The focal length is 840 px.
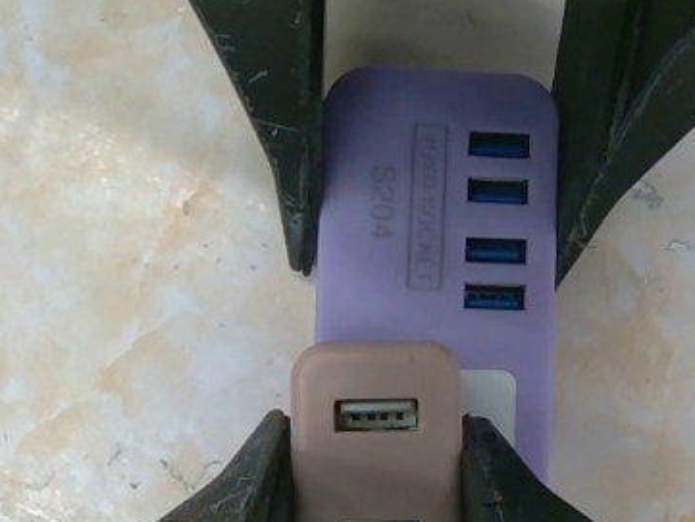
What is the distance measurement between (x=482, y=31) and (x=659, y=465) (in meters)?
0.115

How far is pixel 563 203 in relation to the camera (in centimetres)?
16.9

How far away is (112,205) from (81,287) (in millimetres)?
20

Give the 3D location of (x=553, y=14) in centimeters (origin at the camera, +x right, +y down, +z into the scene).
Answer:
(5.1, -6.1, 20.6)

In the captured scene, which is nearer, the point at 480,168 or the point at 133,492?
the point at 480,168

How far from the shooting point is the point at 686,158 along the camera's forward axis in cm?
20.4

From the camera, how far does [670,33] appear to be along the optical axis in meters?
0.124

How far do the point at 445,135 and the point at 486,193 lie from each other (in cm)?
1.4

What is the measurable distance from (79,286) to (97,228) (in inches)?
0.55

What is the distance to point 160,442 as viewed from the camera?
0.640ft

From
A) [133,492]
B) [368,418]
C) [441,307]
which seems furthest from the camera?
[133,492]

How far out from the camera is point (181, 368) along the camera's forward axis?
19.7cm

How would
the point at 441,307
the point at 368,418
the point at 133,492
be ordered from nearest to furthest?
1. the point at 368,418
2. the point at 441,307
3. the point at 133,492

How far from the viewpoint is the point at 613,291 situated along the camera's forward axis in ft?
0.658

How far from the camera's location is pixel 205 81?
202mm

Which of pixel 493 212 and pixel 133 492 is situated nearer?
pixel 493 212

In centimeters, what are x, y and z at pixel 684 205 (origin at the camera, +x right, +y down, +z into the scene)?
(8.4, -1.4, 20.3)

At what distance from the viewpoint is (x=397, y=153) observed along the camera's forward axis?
0.170 m

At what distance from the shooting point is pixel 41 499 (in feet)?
0.634

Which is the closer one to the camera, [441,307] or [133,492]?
[441,307]

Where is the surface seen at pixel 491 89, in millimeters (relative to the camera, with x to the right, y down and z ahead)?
(30, -35, 172)

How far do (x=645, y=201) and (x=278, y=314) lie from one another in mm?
94

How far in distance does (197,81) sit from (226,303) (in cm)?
5.3
